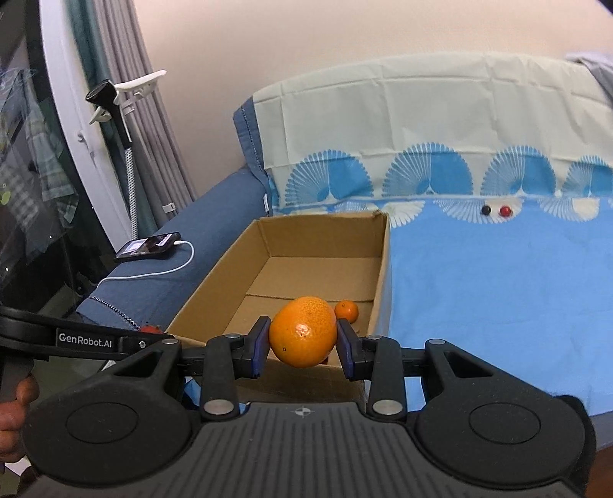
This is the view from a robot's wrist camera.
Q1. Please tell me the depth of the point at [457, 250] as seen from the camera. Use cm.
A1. 56.3 centimeters

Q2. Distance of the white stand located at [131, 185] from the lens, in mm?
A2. 823 millimeters

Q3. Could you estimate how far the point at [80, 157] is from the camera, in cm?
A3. 90.0 centimeters

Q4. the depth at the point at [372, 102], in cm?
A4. 70.2 centimeters

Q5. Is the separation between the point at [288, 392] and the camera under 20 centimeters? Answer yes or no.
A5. No

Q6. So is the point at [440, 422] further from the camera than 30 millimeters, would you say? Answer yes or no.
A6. Yes

